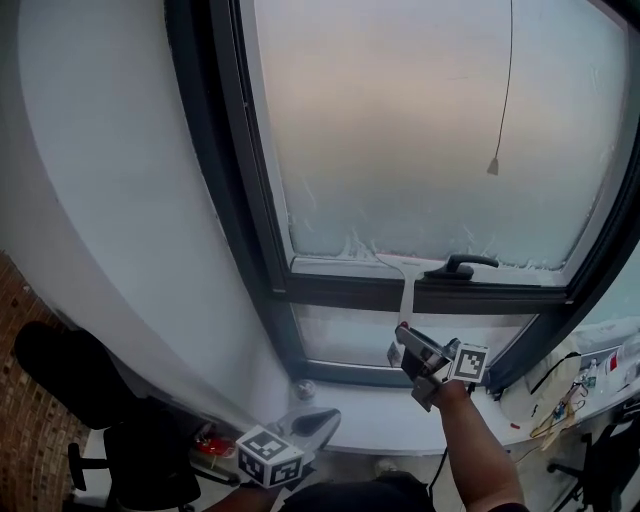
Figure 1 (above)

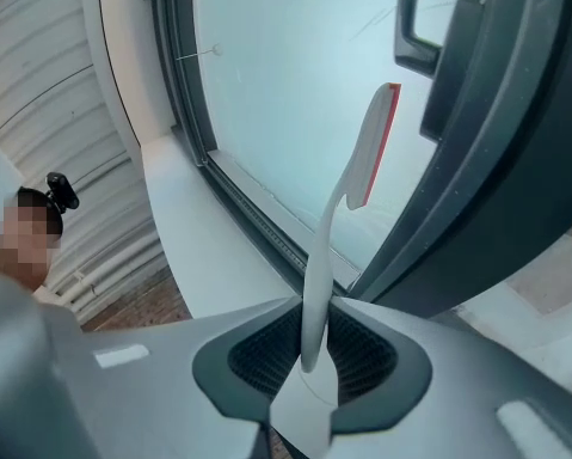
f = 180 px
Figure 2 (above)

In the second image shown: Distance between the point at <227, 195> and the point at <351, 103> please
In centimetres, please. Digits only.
52.0

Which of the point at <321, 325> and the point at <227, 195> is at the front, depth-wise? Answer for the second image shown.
point at <321, 325>

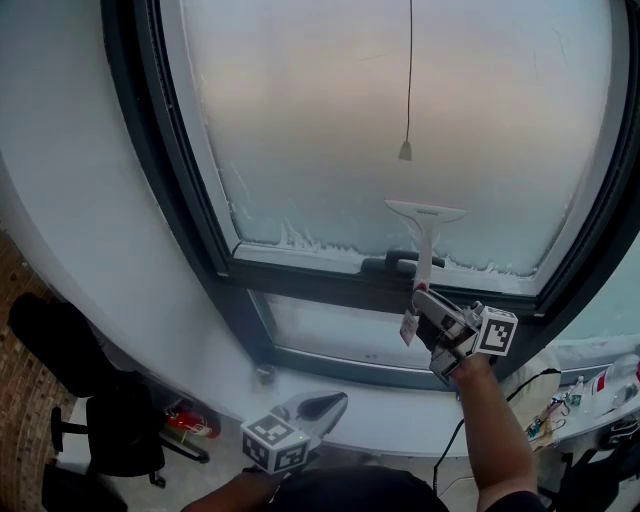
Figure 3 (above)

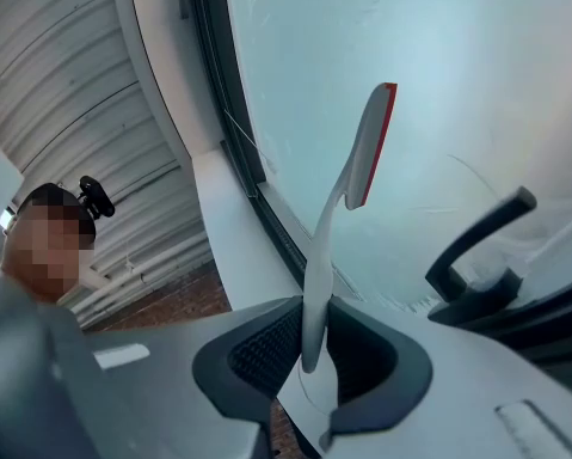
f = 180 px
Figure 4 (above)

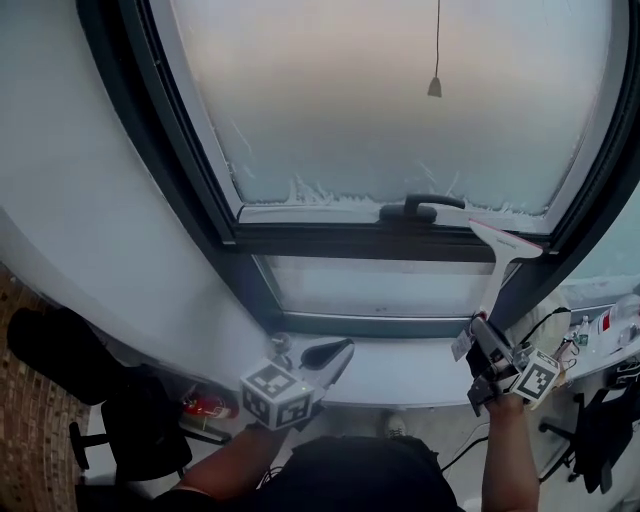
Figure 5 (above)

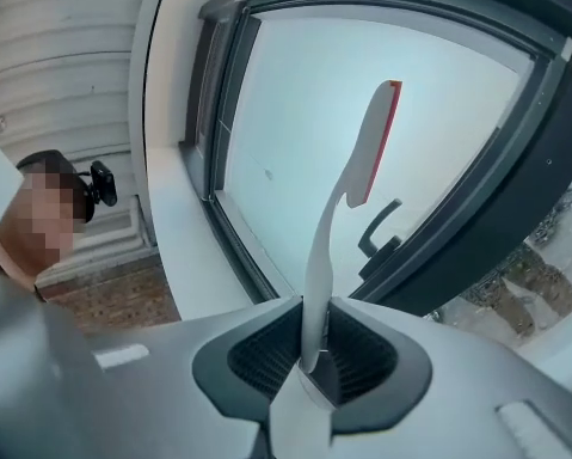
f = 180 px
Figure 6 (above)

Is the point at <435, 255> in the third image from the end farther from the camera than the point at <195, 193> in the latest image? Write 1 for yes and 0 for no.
0

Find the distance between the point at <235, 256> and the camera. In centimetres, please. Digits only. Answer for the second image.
53.1

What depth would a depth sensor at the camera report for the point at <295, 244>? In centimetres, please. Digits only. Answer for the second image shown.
44.1

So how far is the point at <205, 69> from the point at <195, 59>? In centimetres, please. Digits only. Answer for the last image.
10.3

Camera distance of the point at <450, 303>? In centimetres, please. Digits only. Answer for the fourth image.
11.3

